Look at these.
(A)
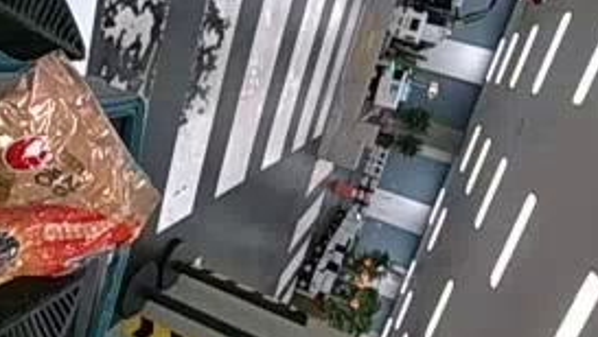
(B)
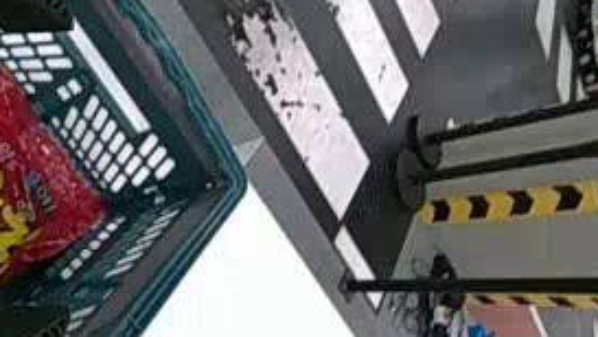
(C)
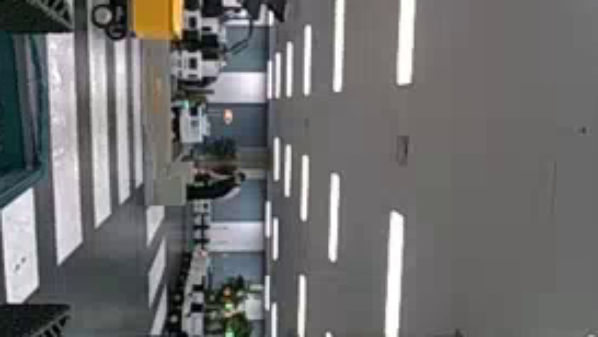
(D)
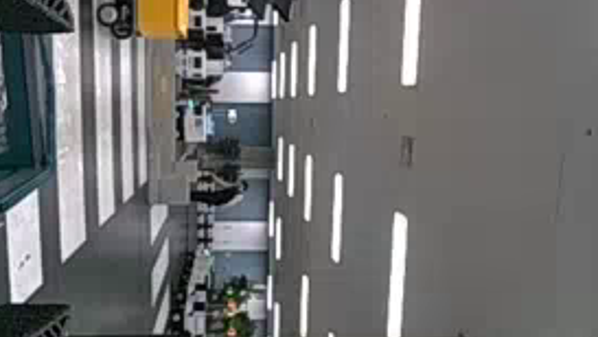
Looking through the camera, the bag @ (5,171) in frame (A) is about 14 cm away.
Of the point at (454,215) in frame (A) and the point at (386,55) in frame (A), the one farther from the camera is the point at (454,215) in frame (A).
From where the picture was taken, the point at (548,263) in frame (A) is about 473 cm away.
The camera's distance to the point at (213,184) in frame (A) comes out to 310 cm.
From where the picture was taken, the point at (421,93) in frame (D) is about 403 cm away.
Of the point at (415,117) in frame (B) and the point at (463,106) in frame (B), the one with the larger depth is the point at (463,106) in frame (B).
